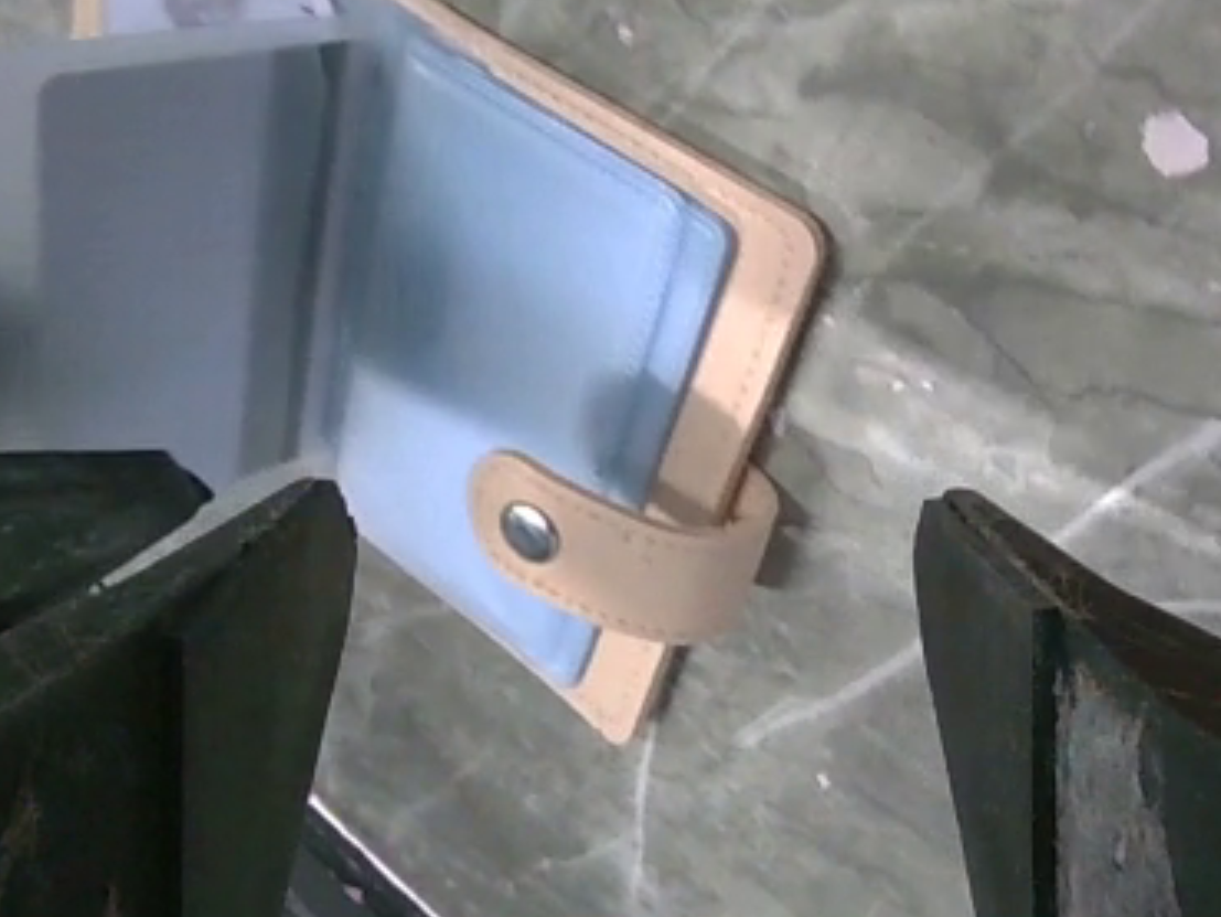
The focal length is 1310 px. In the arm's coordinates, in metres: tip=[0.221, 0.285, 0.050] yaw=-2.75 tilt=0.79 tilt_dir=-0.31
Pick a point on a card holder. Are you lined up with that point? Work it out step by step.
Card holder: pixel (286, 216)
Where the gripper would land if lowered straight down: (838, 381)
Offset right in the image ≈ -0.092 m
Offset up in the image ≈ 0.011 m
Image right, in the arm's axes = (cos(yaw), sin(yaw)) = (cos(-2.75), sin(-2.75)) = (-0.924, -0.382)
Image up, in the arm's axes = (-sin(yaw), cos(yaw)) = (0.382, -0.924)
Move = offset right · image right + offset up · image up = -0.092 · (-0.924, -0.382) + 0.011 · (0.382, -0.924) = (0.089, 0.025) m
Goal = tip + move = (0.221, 0.285) + (0.089, 0.025) = (0.310, 0.310) m
Length of the move = √(0.089² + 0.025²) = 0.092 m
Lined up (within 0.02 m)? 0.092 ≥ 0.02, so no
